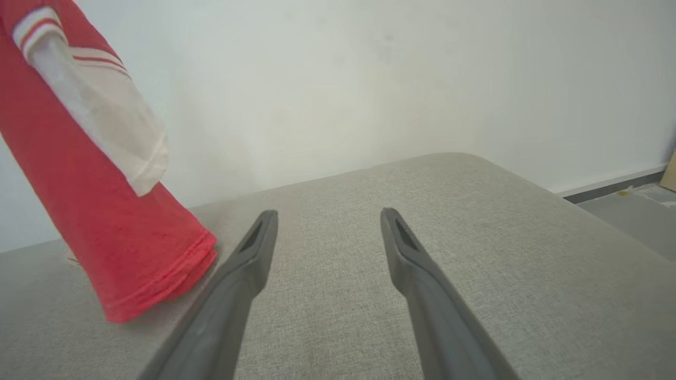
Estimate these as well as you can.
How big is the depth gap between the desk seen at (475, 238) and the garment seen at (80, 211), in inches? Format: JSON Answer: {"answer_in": 2.4}
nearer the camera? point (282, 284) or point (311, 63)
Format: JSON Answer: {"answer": "point (282, 284)"}
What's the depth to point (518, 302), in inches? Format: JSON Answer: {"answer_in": 7.5}
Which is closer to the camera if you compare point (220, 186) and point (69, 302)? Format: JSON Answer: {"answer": "point (69, 302)"}
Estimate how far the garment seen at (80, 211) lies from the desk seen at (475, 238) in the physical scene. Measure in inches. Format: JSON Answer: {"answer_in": 13.5}
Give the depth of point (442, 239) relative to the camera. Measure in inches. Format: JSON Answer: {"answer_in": 10.3}
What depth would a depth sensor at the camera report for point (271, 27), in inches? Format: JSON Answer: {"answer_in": 18.4}
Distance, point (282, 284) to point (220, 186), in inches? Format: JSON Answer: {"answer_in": 16.9}
